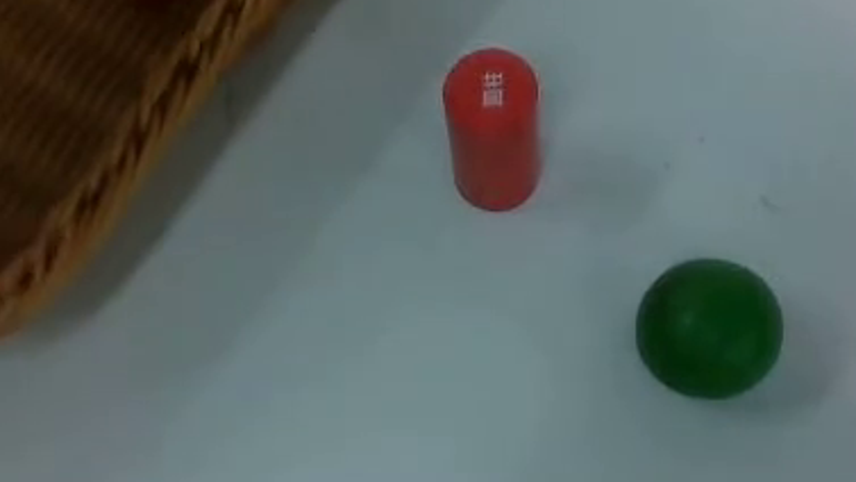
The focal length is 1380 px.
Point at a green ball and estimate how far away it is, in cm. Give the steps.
Position in the image: (707, 326)
Edge pixels: (636, 329), (782, 329)
Apparent size = 782 - 636 = 146 px
Physical size ≈ 4.4 cm
Distance = focal length · physical size / apparent size = 1380 · 4.4 / 146 = 41.6 cm
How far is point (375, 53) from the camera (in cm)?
50.4
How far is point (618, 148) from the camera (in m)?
0.485
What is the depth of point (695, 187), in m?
0.478
